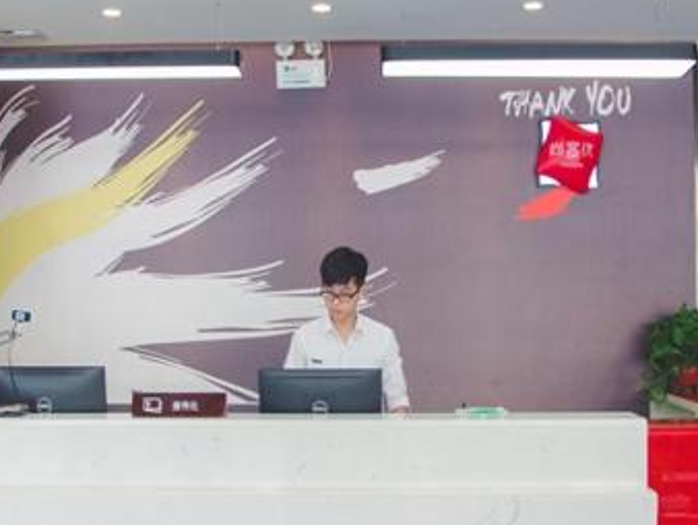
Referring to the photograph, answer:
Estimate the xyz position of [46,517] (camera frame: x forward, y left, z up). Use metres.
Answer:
(3.66, 1.05, -0.88)

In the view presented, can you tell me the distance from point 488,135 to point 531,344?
1198mm

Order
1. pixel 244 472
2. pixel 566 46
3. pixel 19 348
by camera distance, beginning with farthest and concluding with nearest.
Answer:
pixel 19 348 > pixel 566 46 > pixel 244 472

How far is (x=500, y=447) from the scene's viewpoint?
145 inches

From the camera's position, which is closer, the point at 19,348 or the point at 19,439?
the point at 19,439

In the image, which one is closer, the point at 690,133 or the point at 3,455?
the point at 3,455

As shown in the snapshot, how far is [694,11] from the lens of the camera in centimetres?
507

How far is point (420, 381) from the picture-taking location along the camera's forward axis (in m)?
5.91

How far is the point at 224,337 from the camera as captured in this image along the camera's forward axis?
591 centimetres

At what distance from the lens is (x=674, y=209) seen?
19.6 feet

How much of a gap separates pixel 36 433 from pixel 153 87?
8.73 ft

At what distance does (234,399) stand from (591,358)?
202 centimetres

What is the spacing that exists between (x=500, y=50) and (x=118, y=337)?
2.80 m

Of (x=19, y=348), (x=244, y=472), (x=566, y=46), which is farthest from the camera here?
(x=19, y=348)

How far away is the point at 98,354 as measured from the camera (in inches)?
233

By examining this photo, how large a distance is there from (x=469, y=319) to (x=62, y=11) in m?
2.70

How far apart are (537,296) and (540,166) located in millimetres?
729

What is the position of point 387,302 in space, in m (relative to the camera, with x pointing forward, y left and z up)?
(5.91, -0.21, -0.22)

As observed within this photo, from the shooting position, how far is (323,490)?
364 centimetres

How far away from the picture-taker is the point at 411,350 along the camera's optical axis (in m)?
5.91

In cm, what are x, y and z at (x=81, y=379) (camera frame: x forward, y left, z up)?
(400, 102, -44)

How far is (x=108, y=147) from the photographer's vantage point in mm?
5934

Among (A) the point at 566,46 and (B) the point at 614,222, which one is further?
(B) the point at 614,222
